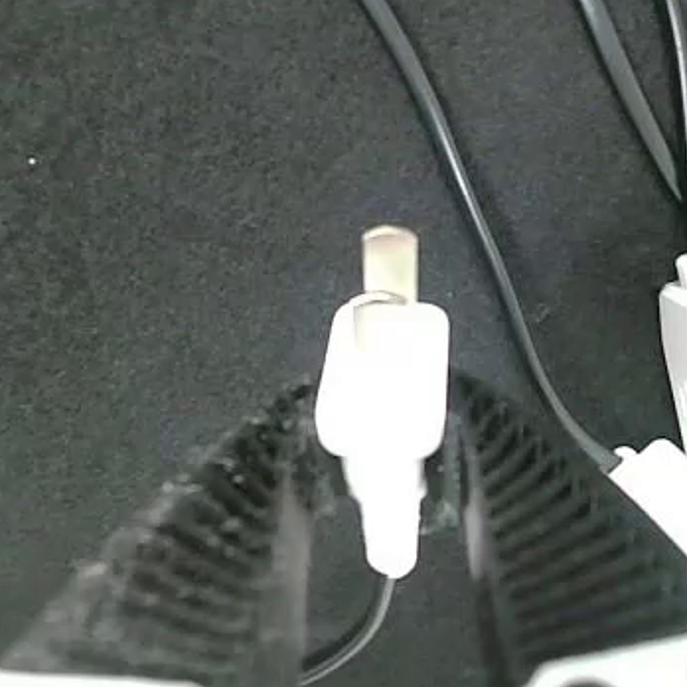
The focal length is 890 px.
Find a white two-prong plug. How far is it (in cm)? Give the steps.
Pixel: (387, 362)
Edges: (317, 388), (445, 413)
Size in the image = sqrt((445 - 317)^2 + (413 - 388)^2) = 130 px
Real size: about 1.8 cm
Distance = focal length * real size / size in the image = 890 * 1.8 / 130 = 12.3 cm
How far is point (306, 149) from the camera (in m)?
0.190
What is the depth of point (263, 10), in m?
0.181
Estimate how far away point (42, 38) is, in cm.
17.4
